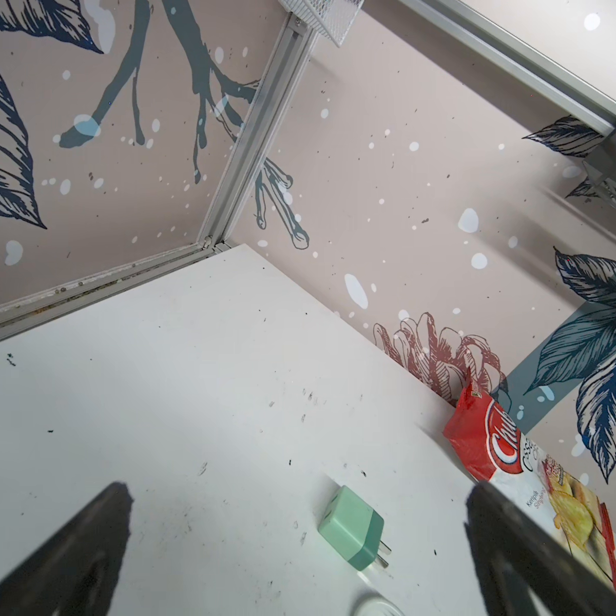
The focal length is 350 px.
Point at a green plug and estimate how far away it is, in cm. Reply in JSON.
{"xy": [351, 527], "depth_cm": 28.8}
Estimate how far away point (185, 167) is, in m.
0.487
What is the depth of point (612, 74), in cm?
42.8
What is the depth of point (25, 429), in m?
0.242
